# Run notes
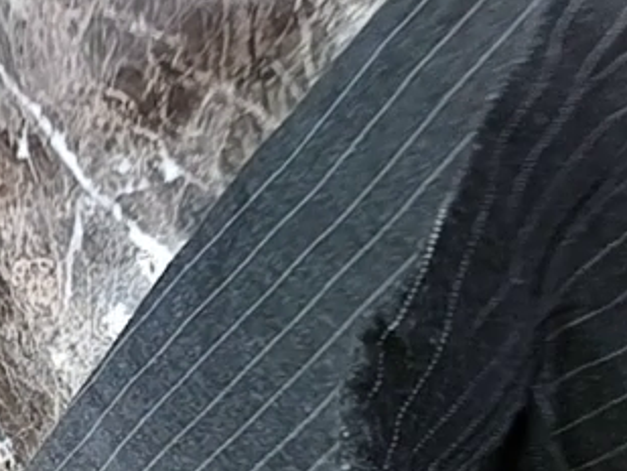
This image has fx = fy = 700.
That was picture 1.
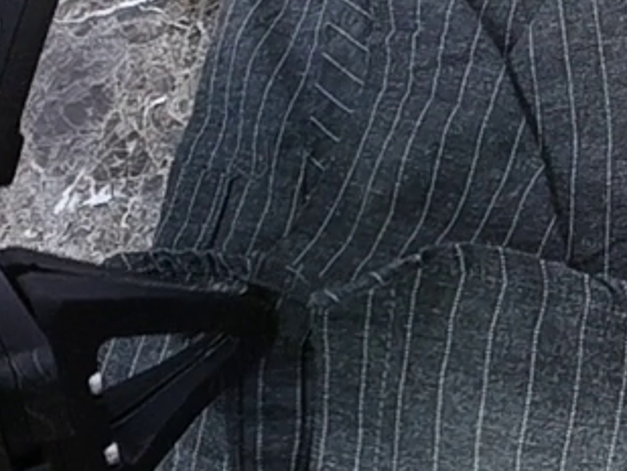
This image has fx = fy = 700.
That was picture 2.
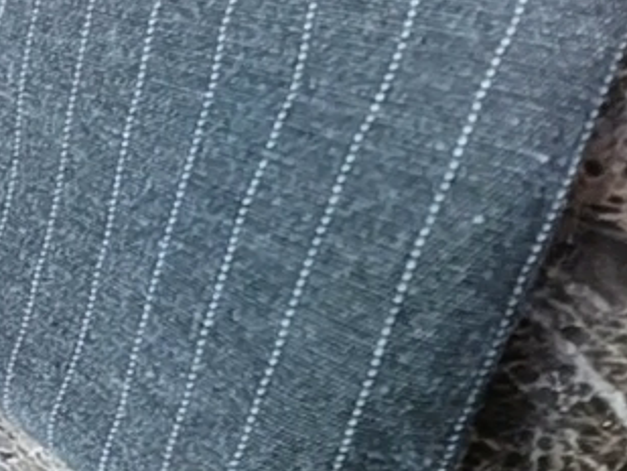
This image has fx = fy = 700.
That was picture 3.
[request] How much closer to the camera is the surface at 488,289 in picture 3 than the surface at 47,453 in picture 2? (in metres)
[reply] 0.046 meters
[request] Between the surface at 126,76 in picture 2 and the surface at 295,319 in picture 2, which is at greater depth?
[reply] the surface at 126,76 in picture 2
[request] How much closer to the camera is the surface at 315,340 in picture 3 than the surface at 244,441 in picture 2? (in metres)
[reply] 0.113 meters
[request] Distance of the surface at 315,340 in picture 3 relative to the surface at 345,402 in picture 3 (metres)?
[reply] approximately 0.010 meters
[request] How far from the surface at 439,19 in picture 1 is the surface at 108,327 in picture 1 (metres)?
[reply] approximately 0.148 meters
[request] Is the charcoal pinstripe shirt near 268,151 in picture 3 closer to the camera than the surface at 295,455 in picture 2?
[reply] yes
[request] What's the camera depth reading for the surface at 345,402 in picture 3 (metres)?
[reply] approximately 0.094 meters
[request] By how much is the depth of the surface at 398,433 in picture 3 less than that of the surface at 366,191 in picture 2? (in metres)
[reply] 0.150 meters
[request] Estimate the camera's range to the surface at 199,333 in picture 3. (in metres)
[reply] approximately 0.106 meters
